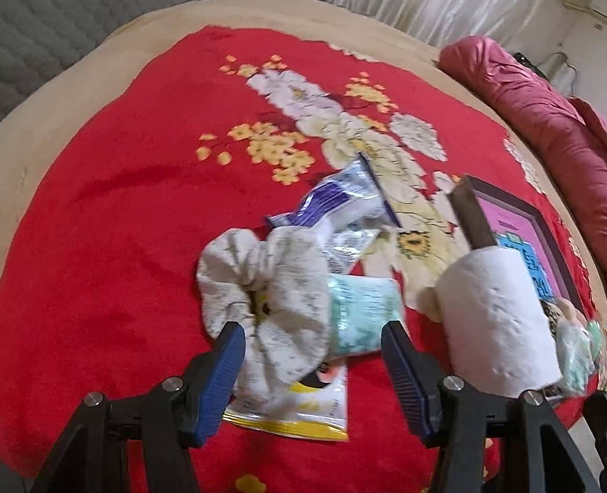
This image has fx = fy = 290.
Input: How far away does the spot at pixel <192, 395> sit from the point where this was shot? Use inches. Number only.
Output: 2.8
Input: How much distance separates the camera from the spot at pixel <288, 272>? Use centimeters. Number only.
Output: 15.5
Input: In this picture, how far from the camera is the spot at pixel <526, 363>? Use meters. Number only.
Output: 0.142
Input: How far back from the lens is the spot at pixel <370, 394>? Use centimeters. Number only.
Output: 17.7
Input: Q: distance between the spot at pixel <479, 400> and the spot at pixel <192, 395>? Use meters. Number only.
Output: 0.083
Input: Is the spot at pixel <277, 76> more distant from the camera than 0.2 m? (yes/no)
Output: Yes
